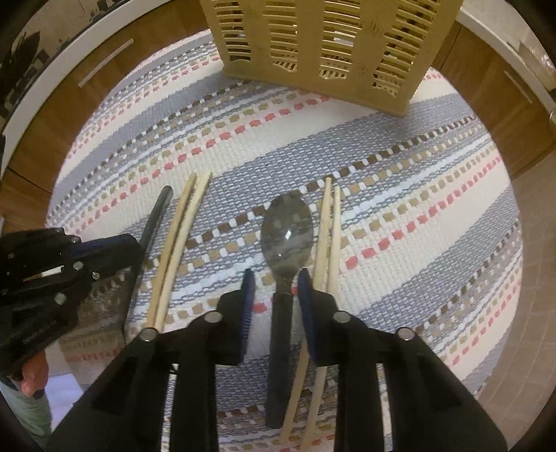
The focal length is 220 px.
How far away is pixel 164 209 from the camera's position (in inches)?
5.81

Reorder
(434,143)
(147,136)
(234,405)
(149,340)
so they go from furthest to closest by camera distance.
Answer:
(147,136), (434,143), (234,405), (149,340)

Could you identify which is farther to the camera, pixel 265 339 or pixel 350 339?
pixel 265 339

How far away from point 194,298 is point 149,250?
51 millimetres

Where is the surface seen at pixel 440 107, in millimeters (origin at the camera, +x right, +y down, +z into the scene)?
(176, -128, 156)

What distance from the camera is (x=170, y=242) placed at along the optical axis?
13.8 centimetres

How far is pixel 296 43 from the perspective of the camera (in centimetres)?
11.9

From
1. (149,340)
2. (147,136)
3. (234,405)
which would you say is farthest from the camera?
(147,136)

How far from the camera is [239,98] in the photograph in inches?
6.59

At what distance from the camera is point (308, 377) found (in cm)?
11.5

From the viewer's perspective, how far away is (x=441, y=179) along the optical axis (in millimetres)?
139

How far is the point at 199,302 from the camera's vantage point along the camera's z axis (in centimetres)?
13.1

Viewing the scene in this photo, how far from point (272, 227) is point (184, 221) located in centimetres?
6.1

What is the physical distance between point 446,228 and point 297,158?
5.09 inches

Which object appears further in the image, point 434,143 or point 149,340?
point 434,143

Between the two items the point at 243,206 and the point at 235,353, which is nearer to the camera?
the point at 235,353

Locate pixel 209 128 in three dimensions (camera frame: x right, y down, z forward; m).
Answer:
(-0.057, -0.082, 0.161)

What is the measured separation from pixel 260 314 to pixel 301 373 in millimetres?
49

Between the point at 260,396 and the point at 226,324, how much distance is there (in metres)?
0.087

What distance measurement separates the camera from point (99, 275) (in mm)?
93

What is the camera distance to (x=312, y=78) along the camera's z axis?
0.149 metres

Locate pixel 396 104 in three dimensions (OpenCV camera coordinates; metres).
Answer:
(0.102, -0.105, 0.143)

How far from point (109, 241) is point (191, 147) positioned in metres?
0.098
